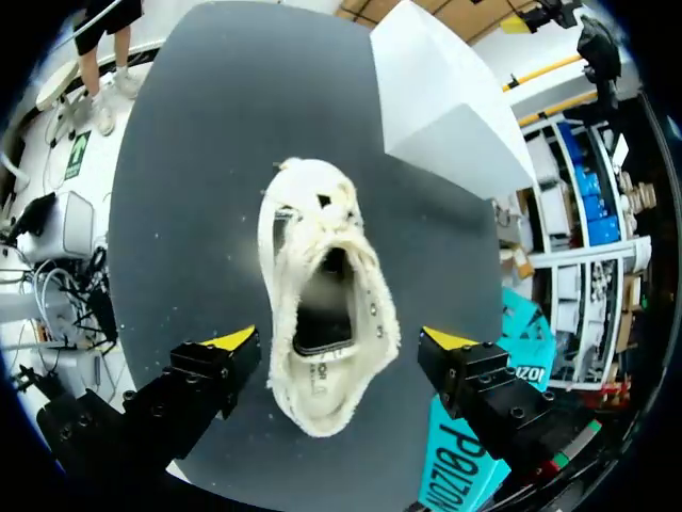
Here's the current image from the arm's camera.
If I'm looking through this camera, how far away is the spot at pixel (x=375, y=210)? Somewhere near 27.6 cm.
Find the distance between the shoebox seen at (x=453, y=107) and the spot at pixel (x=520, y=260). 177.1 cm or so.
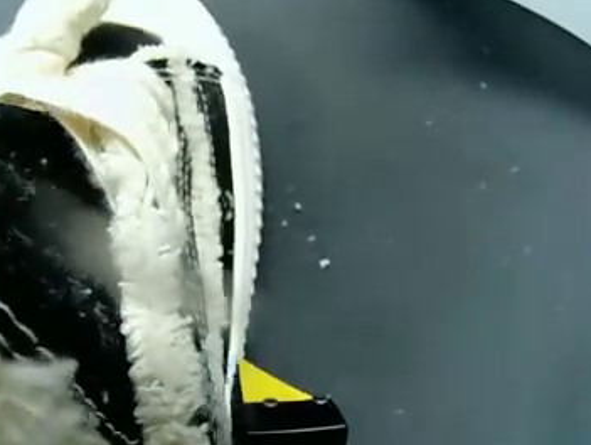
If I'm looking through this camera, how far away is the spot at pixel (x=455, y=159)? Somewhere near 15.8 cm.
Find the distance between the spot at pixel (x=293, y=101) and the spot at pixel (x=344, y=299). 8.5 cm or so.
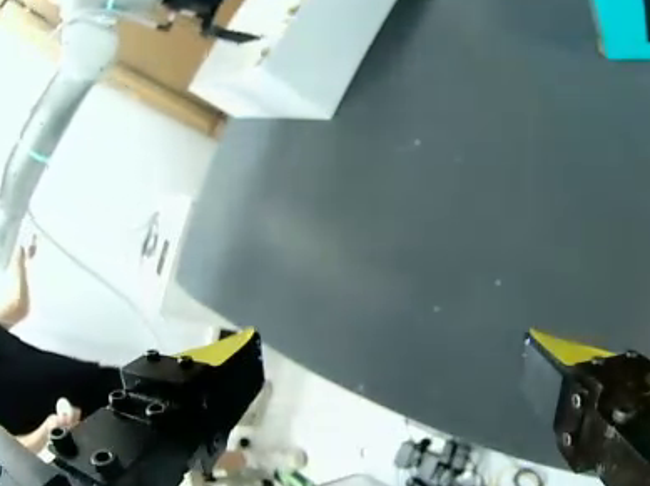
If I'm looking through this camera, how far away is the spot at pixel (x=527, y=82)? Somewhere near 29.8 cm.
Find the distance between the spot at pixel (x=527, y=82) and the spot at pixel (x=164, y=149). 151.6 cm or so.
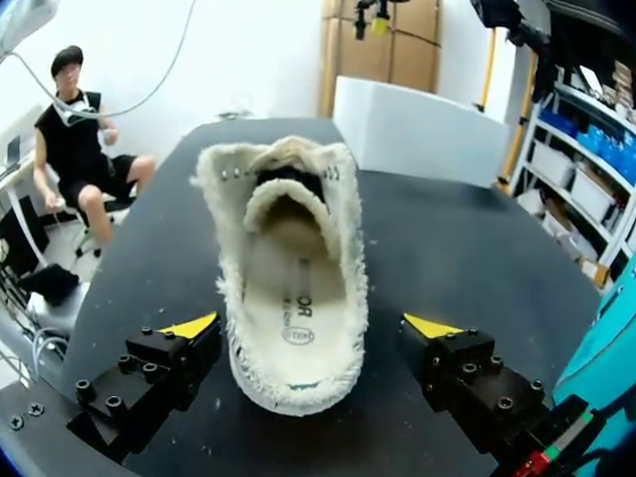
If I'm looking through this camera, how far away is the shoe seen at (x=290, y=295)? Somewhere near 14.6 cm.
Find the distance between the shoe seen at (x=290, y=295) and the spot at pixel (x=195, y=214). 16.7 cm or so.
